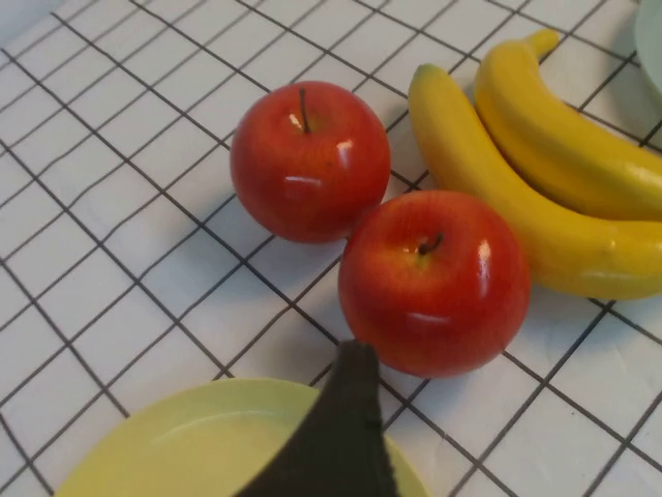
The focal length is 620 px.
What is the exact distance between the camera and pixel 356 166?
0.29 meters

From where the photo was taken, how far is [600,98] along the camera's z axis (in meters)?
0.36

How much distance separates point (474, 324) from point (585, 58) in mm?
222

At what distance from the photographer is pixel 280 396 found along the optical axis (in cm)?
29.3

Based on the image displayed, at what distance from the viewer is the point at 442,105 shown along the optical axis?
32.9 centimetres

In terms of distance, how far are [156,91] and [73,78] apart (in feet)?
0.25

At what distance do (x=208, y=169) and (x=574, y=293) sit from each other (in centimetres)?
22.9

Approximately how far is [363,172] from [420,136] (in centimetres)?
5.8

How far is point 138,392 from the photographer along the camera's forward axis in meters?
0.33

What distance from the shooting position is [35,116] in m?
0.46

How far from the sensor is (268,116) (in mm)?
302

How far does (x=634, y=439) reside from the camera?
0.865 ft

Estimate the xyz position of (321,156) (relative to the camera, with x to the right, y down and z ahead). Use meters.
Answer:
(-0.003, -0.046, 0.287)

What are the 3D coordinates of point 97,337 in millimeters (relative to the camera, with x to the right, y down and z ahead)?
(-127, 45, 349)

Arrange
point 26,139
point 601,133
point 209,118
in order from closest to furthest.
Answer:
point 601,133 < point 209,118 < point 26,139

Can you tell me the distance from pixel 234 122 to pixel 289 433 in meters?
0.21

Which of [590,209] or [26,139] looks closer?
[590,209]

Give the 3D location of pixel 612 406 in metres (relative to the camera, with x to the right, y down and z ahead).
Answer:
(0.123, 0.065, 0.272)

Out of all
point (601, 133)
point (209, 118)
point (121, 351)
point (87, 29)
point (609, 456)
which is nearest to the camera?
point (609, 456)

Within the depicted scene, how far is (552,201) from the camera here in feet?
1.01

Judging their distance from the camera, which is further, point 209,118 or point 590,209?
point 209,118

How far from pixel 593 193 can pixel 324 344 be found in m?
0.15

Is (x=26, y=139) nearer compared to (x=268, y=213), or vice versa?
(x=268, y=213)
